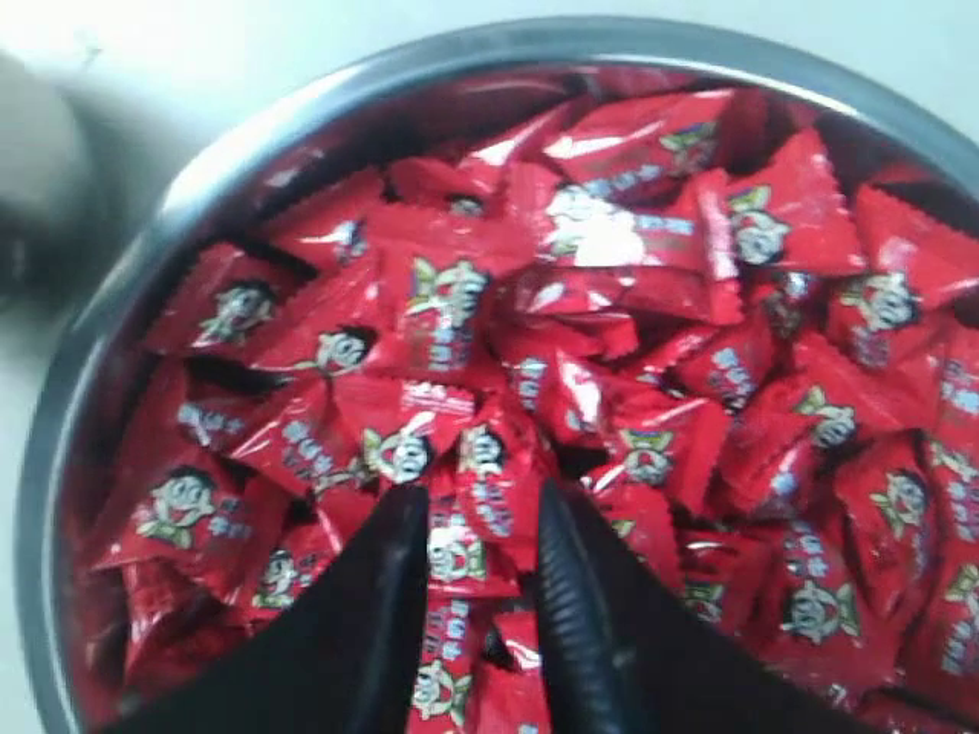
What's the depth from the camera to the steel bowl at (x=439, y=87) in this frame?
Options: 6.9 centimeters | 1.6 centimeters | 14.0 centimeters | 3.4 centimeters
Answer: 14.0 centimeters
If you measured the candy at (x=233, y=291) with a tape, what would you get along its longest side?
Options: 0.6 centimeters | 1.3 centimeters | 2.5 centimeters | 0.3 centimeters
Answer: 2.5 centimeters
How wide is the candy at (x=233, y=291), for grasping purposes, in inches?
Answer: 0.7 inches
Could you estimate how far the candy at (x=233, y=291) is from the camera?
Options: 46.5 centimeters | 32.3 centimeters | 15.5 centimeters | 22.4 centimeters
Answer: 15.5 centimeters
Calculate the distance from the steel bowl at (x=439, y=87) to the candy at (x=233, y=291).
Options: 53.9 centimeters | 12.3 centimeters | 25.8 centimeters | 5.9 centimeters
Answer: 5.9 centimeters
